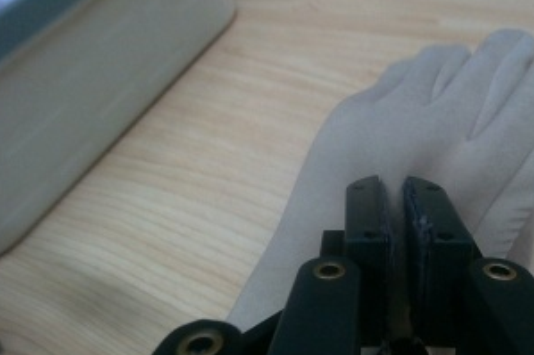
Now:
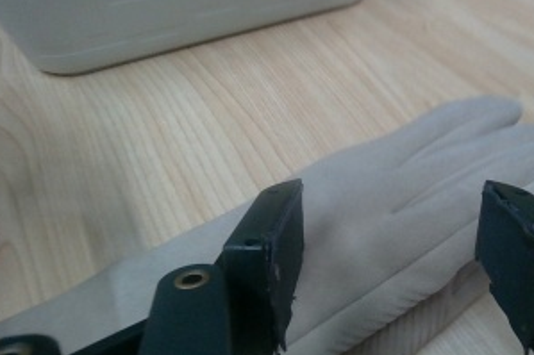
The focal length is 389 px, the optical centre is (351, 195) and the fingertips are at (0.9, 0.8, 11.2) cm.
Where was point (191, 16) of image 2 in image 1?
[95, 119]
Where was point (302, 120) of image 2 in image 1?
[276, 152]
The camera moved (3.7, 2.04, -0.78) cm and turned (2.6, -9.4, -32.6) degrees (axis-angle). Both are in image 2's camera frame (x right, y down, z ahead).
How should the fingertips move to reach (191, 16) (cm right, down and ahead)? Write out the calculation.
Same point in image 1: (95, 119)
Lens distortion: small
Corrected for the turn = (95, 119) rotated by (-2.6, 9.4, 32.6) degrees = (245, 43)
Shift in x = 245 − 191 = 54 px
Pixels from centre = 245 − 351 = -106 px
Depth = (focal length × move right − pixels from centre × move ahead) / shift = (389 × 3.7 − (-106) × (-0.78)) / 54 = (1439.3 − 82.68) / 54 = 1356.62 / 54 = 25.1 cm
Right of the camera ≈ -10.5 cm
Down from the camera ≈ -11.7 cm
From the fingertips = (right, down, depth) − fingertips = (-10.5, -11.7, 25.1) − (0.9, 0.8, 11.2) = (-11.4, -12.5, 13.9) cm
If I closed now, would that point be between the fingertips? no
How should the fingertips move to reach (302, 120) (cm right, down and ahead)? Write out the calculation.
Same point in image 1: (276, 152)
Lens distortion: small
Corrected for the turn = (276, 152) rotated by (-2.6, 9.4, 32.6) degrees = (367, 154)
Shift in x = 367 − 302 = 65 px
Pixels from centre = 367 − 351 = 16 px
Depth = (focal length × move right − pixels from centre × move ahead) / shift = (389 × 3.7 − 16 × (-0.78)) / 65 = (1439.3 − (-12.48)) / 65 = 1451.78 / 65 = 22.3 cm
Right of the camera = (x − centre x) × depth / focal length = (302 − 351) × 22.3 / 389 = -2.8 cm
Down from the camera = (y − centre y) × depth / focal length = (120 − 195) × 22.3 / 389 = -4.3 cm
From the fingertips = (right, down, depth) − fingertips = (-2.8, -4.3, 22.3) − (0.9, 0.8, 11.2) = (-3.7, -5.1, 11.1) cm
If I closed now, would that point be between the fingertips? no
